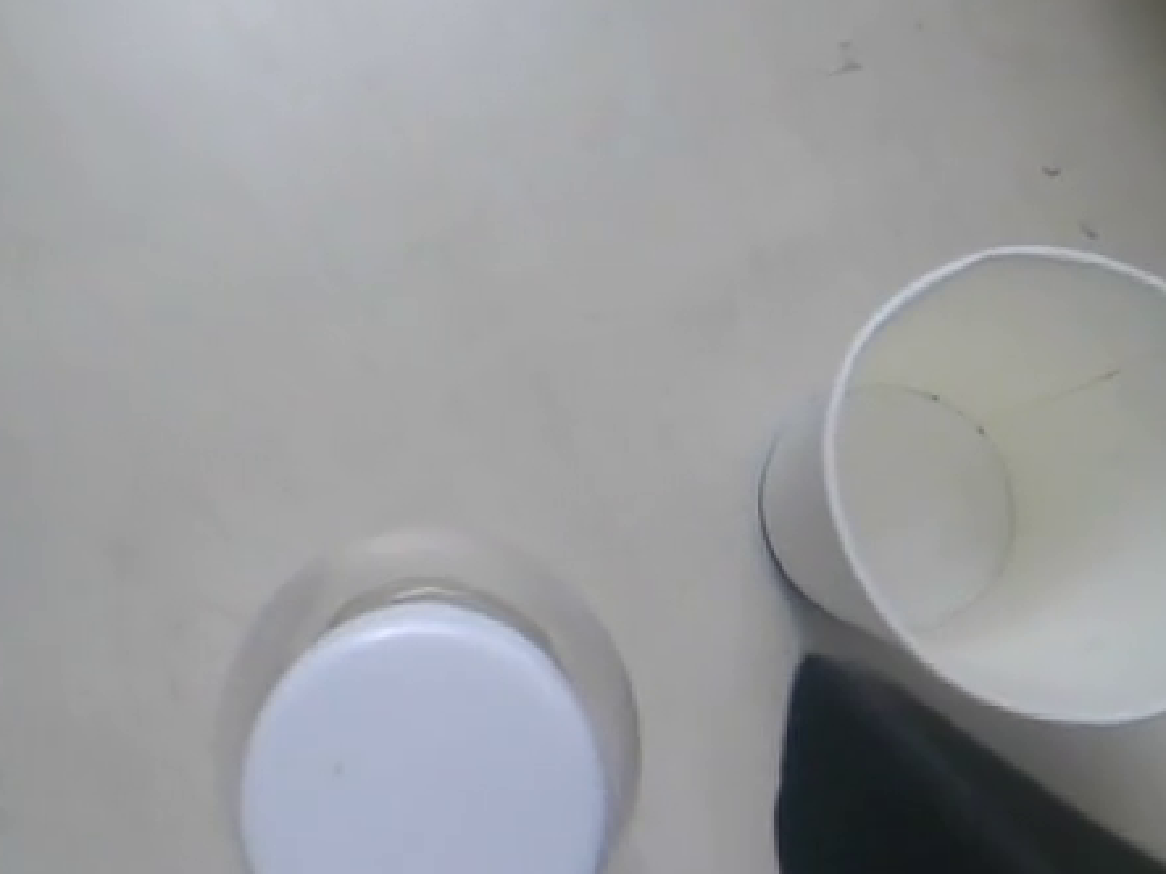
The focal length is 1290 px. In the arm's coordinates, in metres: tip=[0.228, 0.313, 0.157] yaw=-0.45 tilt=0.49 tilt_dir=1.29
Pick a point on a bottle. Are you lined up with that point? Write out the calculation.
Bottle: pixel (414, 804)
Where the gripper would land: (404, 722)
Offset right in the image ≈ 0.002 m
Offset up in the image ≈ -0.008 m
Image right, in the arm's axes = (cos(yaw), sin(yaw)) = (cos(-0.45), sin(-0.45)) = (0.900, -0.435)
Image up, in the arm's axes = (-sin(yaw), cos(yaw)) = (0.435, 0.900)
Move = offset right · image right + offset up · image up = 0.002 · (0.900, -0.435) + (-0.008) · (0.435, 0.900) = (-0.002, -0.008) m
Target = tip + move = (0.228, 0.313) + (-0.002, -0.008) = (0.226, 0.305) m
Distance to move = √((-0.002)² + (-0.008)²) = 0.008 m
Lined up (within 0.02 m)? 0.008 < 0.02, so yes
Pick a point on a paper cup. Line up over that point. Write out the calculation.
Paper cup: pixel (1006, 493)
Where the gripper would land: (404, 722)
Offset right in the image ≈ 0.121 m
Offset up in the image ≈ 0.034 m
Image right, in the arm's axes = (cos(yaw), sin(yaw)) = (cos(-0.45), sin(-0.45)) = (0.900, -0.435)
Image up, in the arm's axes = (-sin(yaw), cos(yaw)) = (0.435, 0.900)
Move = offset right · image right + offset up · image up = 0.121 · (0.900, -0.435) + 0.034 · (0.435, 0.900) = (0.124, -0.022) m
Target = tip + move = (0.228, 0.313) + (0.124, -0.022) = (0.352, 0.291) m
Distance to move = √(0.124² + (-0.022)²) = 0.126 m
Lined up to begin with (within 0.02 m)? 0.126 ≥ 0.02, so no
